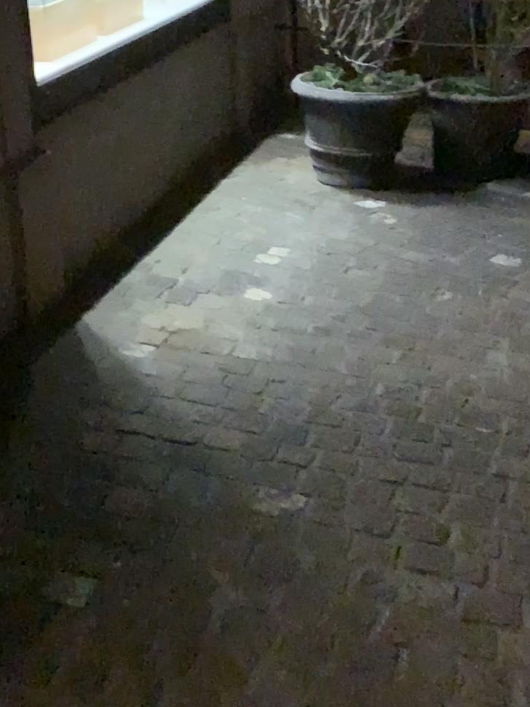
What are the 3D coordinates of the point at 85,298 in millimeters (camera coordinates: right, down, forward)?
(-571, -174, 3635)

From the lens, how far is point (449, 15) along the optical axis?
4.83m

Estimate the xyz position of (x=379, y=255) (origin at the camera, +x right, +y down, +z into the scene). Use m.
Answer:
(0.41, -0.35, 4.12)

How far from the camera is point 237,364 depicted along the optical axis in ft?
10.4

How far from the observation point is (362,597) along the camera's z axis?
2224 millimetres

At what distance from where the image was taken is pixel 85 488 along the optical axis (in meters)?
2.53

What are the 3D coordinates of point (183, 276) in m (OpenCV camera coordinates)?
(-0.27, -0.25, 3.79)

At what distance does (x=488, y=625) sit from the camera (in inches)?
85.3

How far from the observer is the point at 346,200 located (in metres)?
4.75

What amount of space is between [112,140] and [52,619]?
88.8 inches

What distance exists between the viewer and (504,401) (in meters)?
3.03

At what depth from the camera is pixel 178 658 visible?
6.68 ft

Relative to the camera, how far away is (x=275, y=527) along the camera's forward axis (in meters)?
2.43
